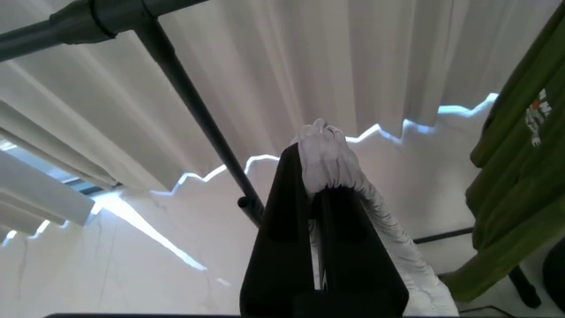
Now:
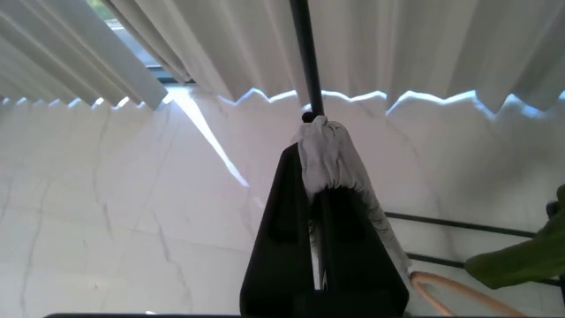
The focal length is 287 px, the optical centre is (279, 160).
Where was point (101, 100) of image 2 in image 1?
[14, 232]
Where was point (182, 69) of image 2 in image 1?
[105, 175]
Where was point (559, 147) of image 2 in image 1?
[454, 151]
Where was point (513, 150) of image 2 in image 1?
[424, 163]
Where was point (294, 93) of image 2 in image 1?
[224, 167]
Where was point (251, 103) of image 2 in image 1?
[187, 188]
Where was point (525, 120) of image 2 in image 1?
[422, 137]
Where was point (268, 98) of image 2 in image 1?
[203, 178]
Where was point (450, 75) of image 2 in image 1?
[354, 113]
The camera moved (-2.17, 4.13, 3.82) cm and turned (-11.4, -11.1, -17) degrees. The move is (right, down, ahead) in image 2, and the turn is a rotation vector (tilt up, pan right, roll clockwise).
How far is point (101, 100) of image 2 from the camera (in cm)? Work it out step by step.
Match in image 1: (14, 232)
Lens distortion: small
With the camera's turn undone = (14, 232) rotated by (11.4, 11.1, 17) degrees = (103, 107)
Disparity in y = 107 - 100 = 7 px, too small to triangulate
Depth by eye ≈ 187.1 cm
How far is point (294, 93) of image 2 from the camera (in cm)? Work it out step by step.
Match in image 1: (224, 167)
Lens distortion: small
With the camera's turn undone = (224, 167) rotated by (11.4, 11.1, 17) degrees = (288, 102)
Disparity in y = 102 - 93 = 9 px, too small to triangulate
Depth by eye ≈ 150.0 cm
